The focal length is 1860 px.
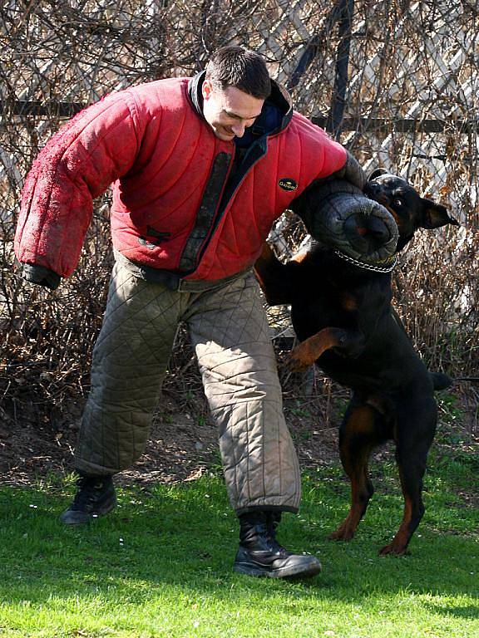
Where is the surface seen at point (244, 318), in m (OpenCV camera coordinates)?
(0.02, 0.00, 8.70)

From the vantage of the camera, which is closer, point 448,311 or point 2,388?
point 2,388

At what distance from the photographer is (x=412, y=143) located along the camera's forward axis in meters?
13.9

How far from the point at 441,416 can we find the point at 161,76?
14.9 feet

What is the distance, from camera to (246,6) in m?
11.9

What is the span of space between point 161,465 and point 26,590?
5.00 meters

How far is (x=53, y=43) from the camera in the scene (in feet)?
36.2

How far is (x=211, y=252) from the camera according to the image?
8.39 m

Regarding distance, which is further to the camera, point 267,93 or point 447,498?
point 447,498

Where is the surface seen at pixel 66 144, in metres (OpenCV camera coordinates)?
(-0.71, -0.72, 7.68)

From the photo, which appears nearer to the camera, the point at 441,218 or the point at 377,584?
the point at 377,584

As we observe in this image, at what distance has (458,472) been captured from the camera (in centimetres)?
1356

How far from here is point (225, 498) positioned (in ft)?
37.3

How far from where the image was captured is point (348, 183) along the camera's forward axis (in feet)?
29.2

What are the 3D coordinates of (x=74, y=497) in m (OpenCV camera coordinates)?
(-0.93, 1.00, 10.49)

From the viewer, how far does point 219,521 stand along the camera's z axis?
34.3ft

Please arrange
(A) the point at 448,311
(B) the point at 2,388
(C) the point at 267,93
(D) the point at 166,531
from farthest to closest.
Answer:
(A) the point at 448,311, (B) the point at 2,388, (D) the point at 166,531, (C) the point at 267,93

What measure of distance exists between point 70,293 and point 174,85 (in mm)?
3981

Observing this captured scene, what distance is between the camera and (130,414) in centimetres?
932

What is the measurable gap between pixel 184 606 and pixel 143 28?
16.7ft

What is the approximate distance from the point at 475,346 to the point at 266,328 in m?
6.46

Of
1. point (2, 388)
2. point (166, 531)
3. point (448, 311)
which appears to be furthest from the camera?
point (448, 311)

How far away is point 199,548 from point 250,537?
1.07 metres
